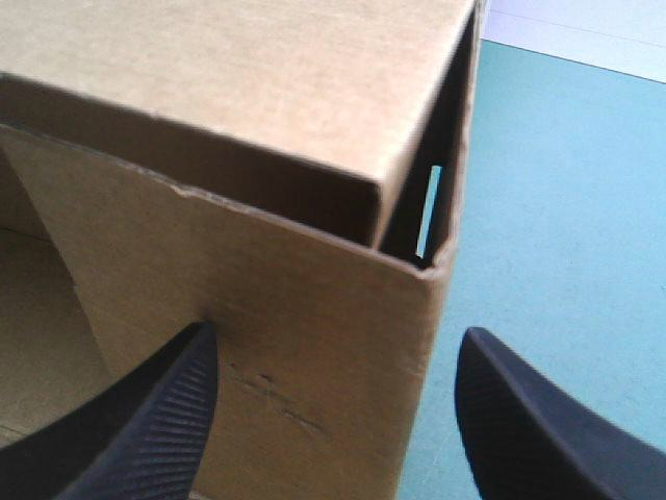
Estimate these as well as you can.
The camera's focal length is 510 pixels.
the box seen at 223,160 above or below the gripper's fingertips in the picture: above
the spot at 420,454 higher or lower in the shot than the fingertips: lower
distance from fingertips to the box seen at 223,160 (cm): 5
